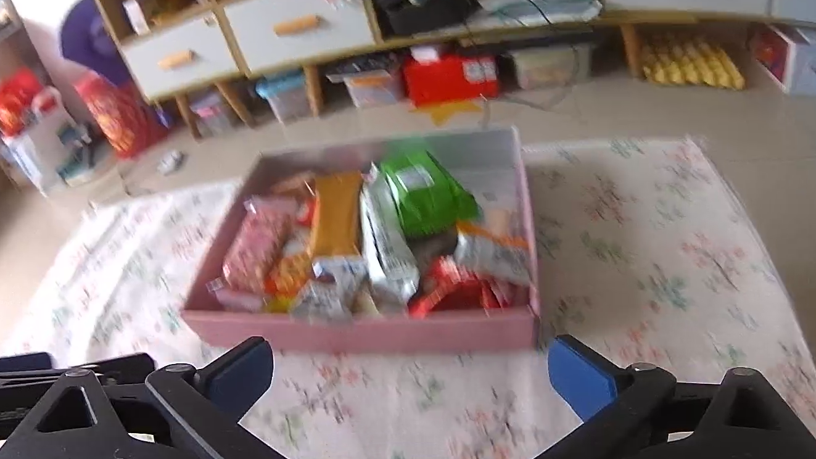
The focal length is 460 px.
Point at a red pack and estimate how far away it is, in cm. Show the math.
Position in the image: (449, 78)
Opposite edges: (406, 84), (496, 72)
Size in the image = √((496 - 406)² + (84 - 72)²) = 91 px
Real size ≈ 22.4 cm
Distance from the camera = focal length · real size / size in the image = 460 · 22.4 / 91 = 113.2 cm
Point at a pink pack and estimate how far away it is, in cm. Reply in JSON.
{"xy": [268, 220], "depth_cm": 35.2}
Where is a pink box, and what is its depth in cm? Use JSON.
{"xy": [484, 159], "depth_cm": 40.3}
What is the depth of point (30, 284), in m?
1.07
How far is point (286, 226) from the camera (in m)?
0.35
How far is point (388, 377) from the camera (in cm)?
28.8
